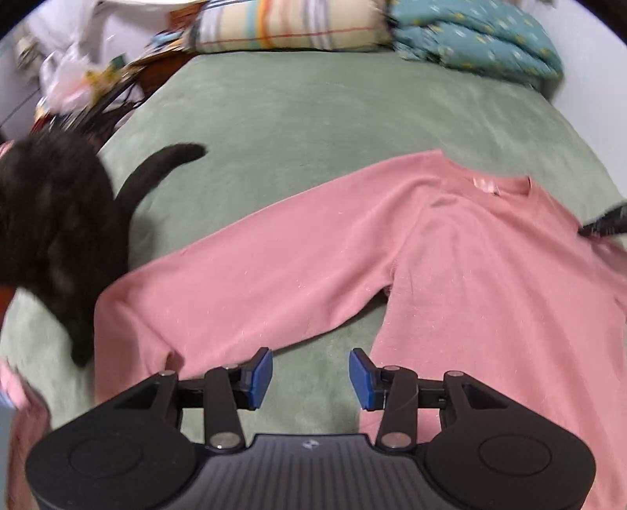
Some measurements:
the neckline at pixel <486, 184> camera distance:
0.390 m
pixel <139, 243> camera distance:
0.373 m
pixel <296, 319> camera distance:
0.294 m
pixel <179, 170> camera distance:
0.443 m
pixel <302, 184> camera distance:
0.405 m
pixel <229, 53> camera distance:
0.764 m
